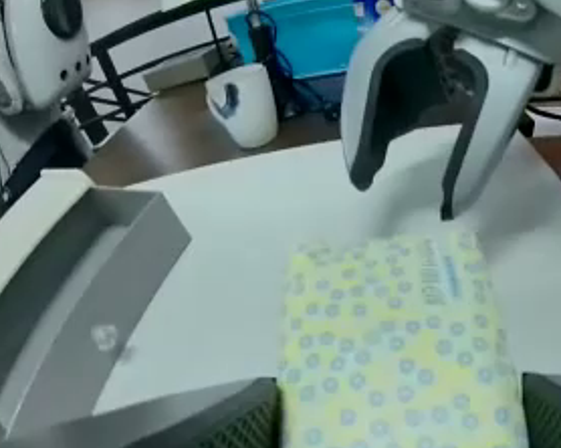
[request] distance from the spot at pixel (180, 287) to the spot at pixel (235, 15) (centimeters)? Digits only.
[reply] 51.1
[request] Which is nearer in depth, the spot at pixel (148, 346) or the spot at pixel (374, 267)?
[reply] spot at pixel (374, 267)
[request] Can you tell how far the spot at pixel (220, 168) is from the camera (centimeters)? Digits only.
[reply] 39.2
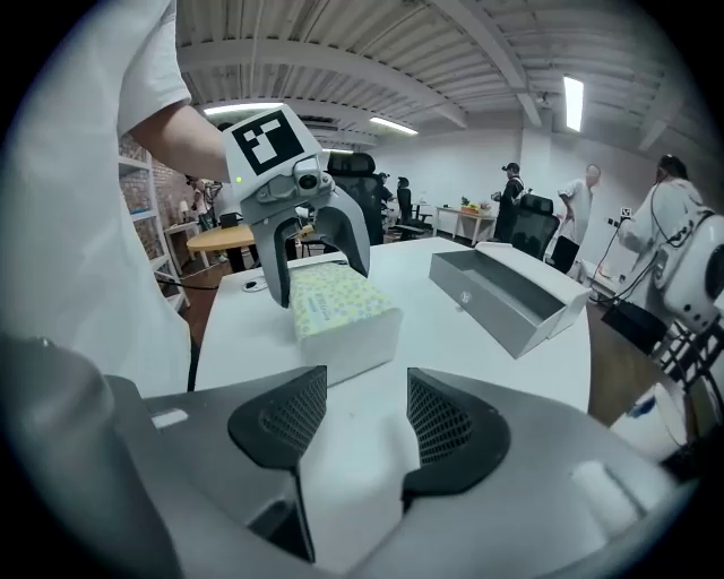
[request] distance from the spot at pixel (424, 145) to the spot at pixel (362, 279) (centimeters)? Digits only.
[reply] 521.6
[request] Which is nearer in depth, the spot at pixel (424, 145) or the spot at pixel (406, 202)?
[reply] spot at pixel (406, 202)
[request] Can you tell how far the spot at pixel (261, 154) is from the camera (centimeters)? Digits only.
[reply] 11.1
